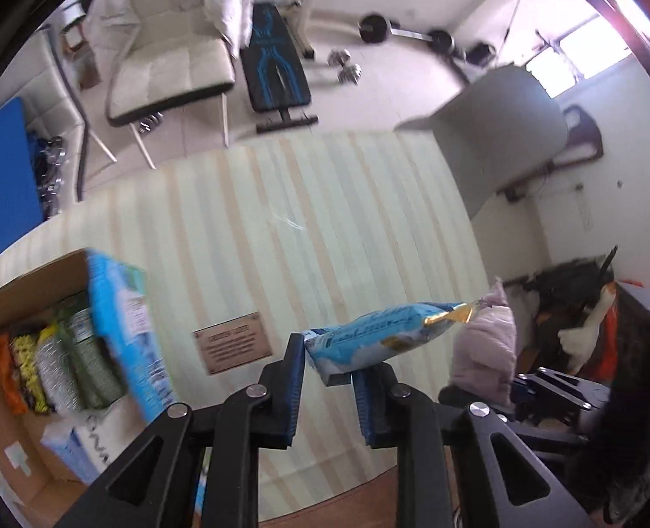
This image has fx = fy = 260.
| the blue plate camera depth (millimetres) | no blue plate in this image |
| pixel (204, 198) range from camera (millimetres) | 265 |
| the cream padded chair near (169, 76) distance to camera (millimetres) | 551 |
| pixel of the small brown label plate | (233, 343) |
| table position in the image | (323, 220) |
| 3D dist pixel (225, 85) to pixel (463, 400) (millimetres) | 894 |
| light-blue snack packet pixel | (378, 336) |
